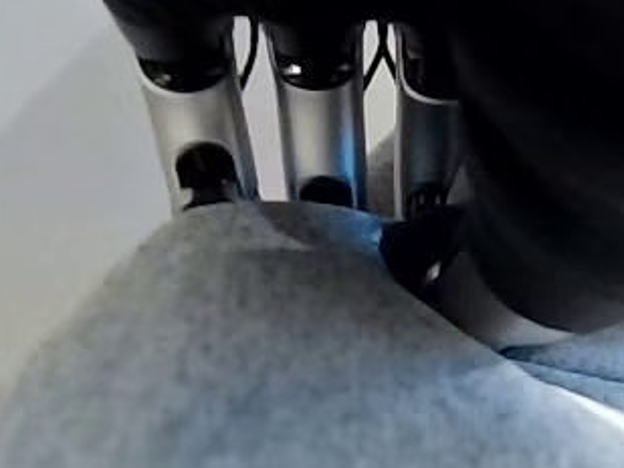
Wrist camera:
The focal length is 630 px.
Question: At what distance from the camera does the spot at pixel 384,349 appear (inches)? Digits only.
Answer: 3.9

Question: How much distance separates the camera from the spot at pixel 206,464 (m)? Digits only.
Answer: 0.085

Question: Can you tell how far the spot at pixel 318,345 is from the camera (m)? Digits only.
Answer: 0.099

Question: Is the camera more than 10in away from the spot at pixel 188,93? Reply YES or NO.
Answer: NO

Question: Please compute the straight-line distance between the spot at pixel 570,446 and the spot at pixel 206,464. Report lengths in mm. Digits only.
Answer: 54

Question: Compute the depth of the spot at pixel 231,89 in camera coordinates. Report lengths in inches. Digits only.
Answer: 5.1

